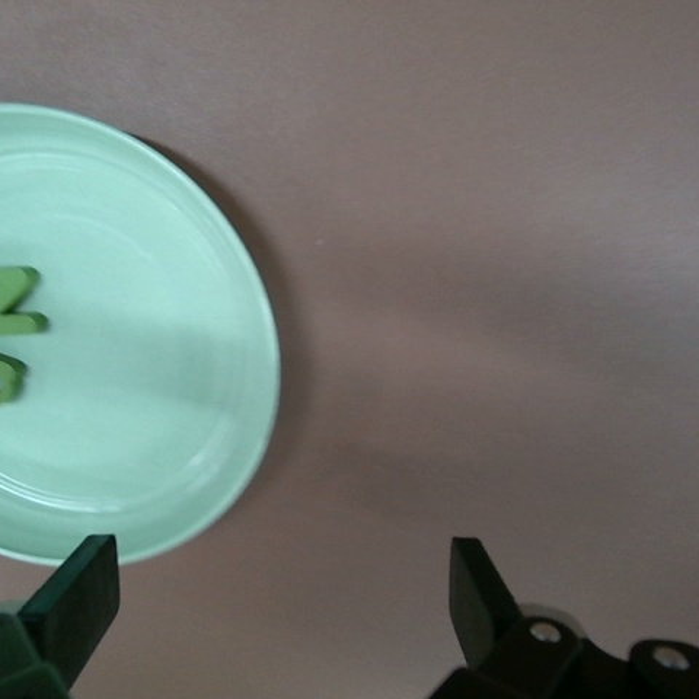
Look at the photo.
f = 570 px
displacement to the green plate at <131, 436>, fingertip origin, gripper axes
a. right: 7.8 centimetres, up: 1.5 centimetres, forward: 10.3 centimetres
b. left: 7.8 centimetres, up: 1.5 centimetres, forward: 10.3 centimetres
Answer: b
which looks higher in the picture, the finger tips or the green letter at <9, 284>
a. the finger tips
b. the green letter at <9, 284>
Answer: b
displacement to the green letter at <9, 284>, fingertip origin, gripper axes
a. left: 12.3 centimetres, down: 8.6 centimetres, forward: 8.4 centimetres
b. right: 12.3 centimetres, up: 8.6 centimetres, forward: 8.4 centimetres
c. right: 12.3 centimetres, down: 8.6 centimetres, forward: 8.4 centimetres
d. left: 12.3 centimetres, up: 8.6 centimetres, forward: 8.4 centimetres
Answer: d
